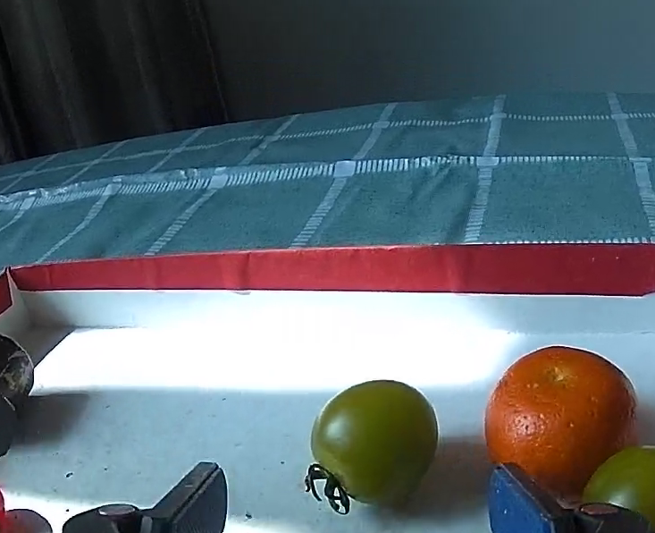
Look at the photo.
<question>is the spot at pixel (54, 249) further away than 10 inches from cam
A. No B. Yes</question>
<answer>B</answer>
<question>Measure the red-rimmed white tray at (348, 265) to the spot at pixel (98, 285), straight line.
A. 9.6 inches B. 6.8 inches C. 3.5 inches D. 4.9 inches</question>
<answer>D</answer>
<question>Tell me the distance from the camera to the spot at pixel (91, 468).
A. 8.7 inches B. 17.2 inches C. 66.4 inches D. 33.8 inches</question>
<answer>A</answer>
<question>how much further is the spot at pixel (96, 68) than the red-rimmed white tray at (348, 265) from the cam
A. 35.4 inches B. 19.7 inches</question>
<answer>A</answer>
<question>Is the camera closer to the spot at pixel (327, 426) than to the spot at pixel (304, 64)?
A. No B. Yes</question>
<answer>B</answer>
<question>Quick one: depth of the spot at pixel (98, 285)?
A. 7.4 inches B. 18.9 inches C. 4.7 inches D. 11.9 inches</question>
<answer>D</answer>
